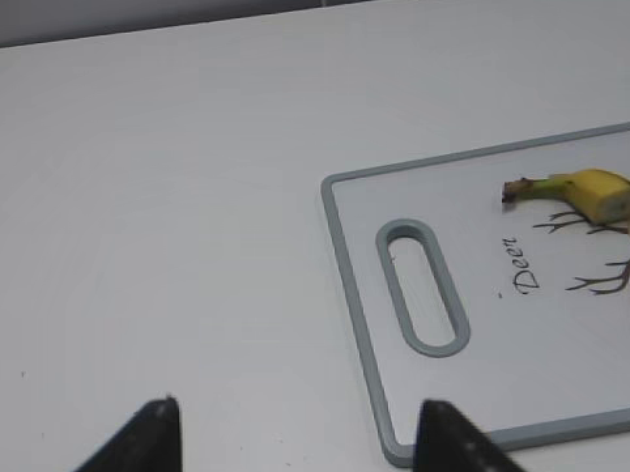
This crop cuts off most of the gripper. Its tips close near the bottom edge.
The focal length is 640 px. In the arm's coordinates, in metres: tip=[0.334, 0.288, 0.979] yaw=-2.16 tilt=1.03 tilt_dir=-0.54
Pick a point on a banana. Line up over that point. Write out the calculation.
Banana: pixel (603, 195)
Spot straight below the gripper: below the picture
Offset right in the picture ~ 0.179 m
Offset up in the picture ~ 0.242 m
Picture right, in the arm's axes = (cos(yaw), sin(yaw)) = (cos(-2.16), sin(-2.16)) = (-0.556, -0.831)
Picture up, in the arm's axes = (-sin(yaw), cos(yaw)) = (0.831, -0.556)
Move = offset right * picture right + offset up * picture up = 0.179 * (-0.556, -0.831) + 0.242 * (0.831, -0.556) = (0.102, -0.283) m
Target = tip + move = (0.334, 0.288) + (0.102, -0.283) = (0.436, 0.005) m
Length of the move = sqrt(0.102**2 + (-0.283)**2) = 0.301 m
Already lined up (within 0.02 m)? 0.301 >= 0.02, so no
